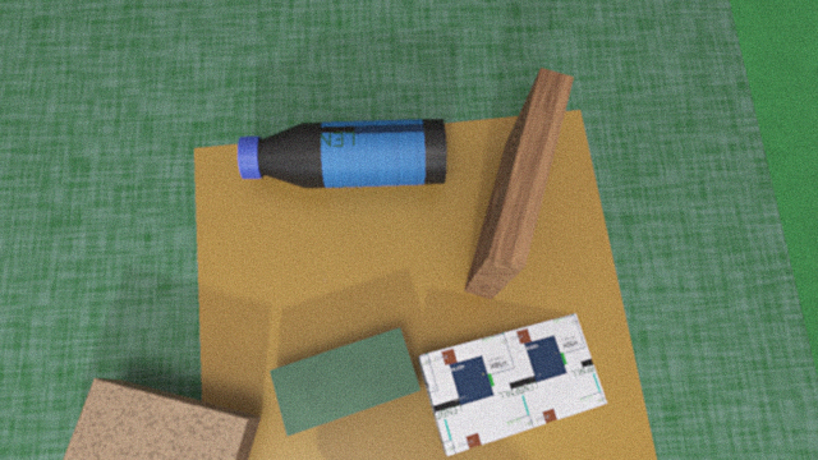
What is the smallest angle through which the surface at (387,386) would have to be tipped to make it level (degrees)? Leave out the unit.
0
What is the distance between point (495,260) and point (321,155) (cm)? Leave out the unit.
15
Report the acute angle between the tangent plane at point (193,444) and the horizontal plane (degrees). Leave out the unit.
0
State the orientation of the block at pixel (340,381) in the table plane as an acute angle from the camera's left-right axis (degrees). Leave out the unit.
18
